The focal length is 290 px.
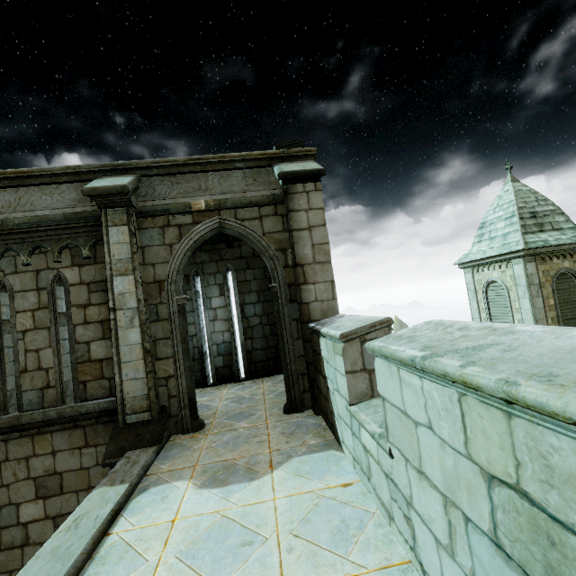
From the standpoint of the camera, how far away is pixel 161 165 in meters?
5.65

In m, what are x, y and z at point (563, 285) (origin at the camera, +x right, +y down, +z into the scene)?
(16.51, -0.13, 17.23)

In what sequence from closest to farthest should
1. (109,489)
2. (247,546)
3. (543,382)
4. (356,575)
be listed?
(543,382)
(356,575)
(247,546)
(109,489)

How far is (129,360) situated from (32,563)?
2.87 meters

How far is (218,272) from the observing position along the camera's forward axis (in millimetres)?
8867

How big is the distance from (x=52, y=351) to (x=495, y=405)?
22.2 ft

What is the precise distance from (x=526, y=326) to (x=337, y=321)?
2.88 meters

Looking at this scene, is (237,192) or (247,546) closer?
(247,546)

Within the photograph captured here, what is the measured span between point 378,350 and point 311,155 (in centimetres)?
501

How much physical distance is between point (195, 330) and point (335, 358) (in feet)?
19.7

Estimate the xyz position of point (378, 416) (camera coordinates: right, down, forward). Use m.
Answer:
(0.91, 1.29, 2.89)

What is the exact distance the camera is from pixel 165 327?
5.43 metres

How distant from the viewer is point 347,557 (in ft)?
7.63

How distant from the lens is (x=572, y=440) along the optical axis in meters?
0.91

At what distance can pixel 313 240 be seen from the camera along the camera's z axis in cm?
550

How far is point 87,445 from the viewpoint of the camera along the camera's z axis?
17.4 ft

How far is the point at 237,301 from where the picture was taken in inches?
348

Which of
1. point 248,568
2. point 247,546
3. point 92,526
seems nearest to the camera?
point 248,568

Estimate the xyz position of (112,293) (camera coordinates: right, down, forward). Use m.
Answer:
(-3.15, 0.11, 5.18)

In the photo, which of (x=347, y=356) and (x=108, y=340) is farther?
(x=108, y=340)

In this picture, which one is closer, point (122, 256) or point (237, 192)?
point (122, 256)

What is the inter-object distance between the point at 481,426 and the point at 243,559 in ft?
7.85

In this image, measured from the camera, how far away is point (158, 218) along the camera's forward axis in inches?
219
